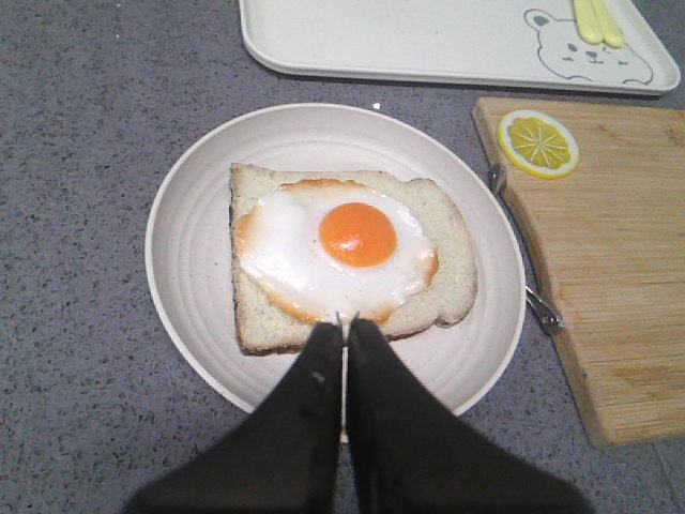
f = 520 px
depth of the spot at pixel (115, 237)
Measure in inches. ~10.9 in.
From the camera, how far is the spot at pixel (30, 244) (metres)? ~0.264 m.
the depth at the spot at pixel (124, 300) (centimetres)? ~26.0 cm.
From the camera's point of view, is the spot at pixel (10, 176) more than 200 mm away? Yes.
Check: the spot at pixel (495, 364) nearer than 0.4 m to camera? Yes.
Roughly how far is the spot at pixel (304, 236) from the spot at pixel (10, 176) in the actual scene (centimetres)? ~16.1 cm.
